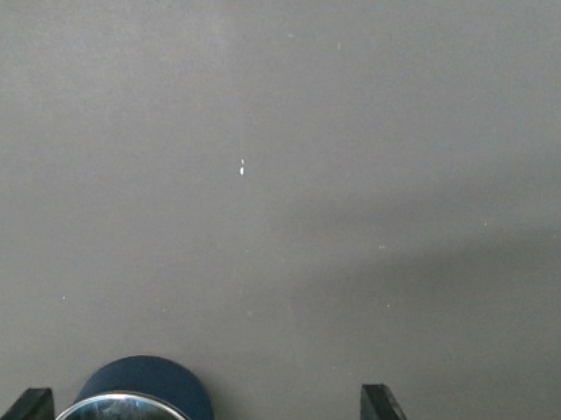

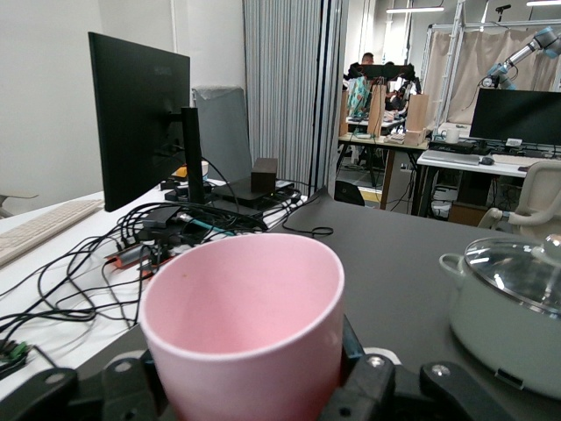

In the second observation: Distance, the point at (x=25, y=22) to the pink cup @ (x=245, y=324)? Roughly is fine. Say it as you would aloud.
Ninety-eight inches
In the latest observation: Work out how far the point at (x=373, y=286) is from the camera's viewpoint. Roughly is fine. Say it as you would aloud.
Twenty-eight inches
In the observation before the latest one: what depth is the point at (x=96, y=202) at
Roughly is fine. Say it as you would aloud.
Twenty-one inches
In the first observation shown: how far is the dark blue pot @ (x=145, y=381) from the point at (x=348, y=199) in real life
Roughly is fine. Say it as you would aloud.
Eleven inches
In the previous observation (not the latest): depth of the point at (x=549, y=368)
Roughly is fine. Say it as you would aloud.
Twenty-three inches
